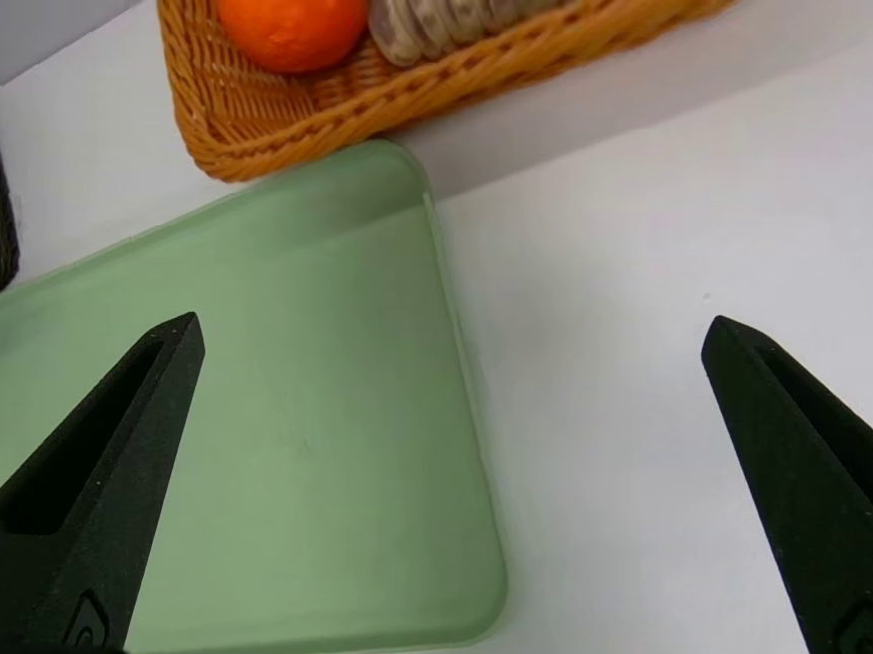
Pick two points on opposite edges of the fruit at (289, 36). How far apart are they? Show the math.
Actual size: about 6.3 cm
Edges: (229, 36), (359, 36)
Apparent size = 359 - 229 = 130 px
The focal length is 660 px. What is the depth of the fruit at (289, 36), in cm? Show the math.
Distance from the camera = focal length * actual size / apparent size = 660 * 6.3 / 130 = 32.0 cm
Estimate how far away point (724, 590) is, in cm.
28.7
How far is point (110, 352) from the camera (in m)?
0.436
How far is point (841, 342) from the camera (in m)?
0.275
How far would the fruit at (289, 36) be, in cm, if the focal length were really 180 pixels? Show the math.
Distance from the camera = focal length * actual size / apparent size = 180 * 6.3 / 130 = 8.7 cm
